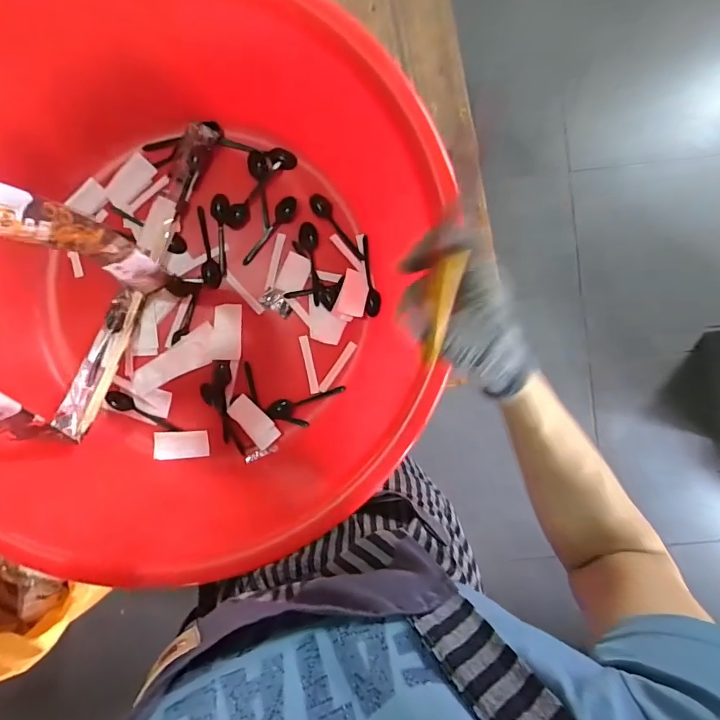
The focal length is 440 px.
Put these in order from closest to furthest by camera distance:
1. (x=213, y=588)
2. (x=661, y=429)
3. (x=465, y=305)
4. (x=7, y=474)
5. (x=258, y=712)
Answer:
(x=258, y=712) < (x=465, y=305) < (x=213, y=588) < (x=7, y=474) < (x=661, y=429)

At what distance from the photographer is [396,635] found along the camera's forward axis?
0.25 meters

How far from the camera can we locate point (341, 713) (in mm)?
225

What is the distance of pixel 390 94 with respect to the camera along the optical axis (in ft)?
1.59

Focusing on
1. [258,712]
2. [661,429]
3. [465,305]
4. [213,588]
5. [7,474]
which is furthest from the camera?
[661,429]

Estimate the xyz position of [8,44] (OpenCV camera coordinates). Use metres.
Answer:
(-0.405, -0.363, 0.511)

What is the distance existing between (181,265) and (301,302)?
7.61 inches

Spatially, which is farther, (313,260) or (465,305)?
(313,260)

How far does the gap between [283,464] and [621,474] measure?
129.6 cm

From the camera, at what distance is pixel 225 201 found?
2.219ft

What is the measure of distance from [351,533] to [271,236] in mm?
451

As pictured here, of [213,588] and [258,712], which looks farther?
[213,588]

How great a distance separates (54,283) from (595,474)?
0.77 m

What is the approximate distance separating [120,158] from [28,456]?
460mm

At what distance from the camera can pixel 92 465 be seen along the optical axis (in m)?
0.67

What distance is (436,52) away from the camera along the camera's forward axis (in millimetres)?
712

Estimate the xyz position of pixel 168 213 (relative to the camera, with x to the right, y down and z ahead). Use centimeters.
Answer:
(-29.1, -22.3, 67.5)

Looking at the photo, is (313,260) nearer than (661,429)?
Yes

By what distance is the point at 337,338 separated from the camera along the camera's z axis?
687 millimetres

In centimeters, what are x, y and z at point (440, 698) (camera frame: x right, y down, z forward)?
(3.9, 16.5, 21.6)

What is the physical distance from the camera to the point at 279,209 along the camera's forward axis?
682 millimetres

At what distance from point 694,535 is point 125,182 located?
6.148 ft

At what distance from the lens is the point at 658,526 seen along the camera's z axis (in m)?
1.54
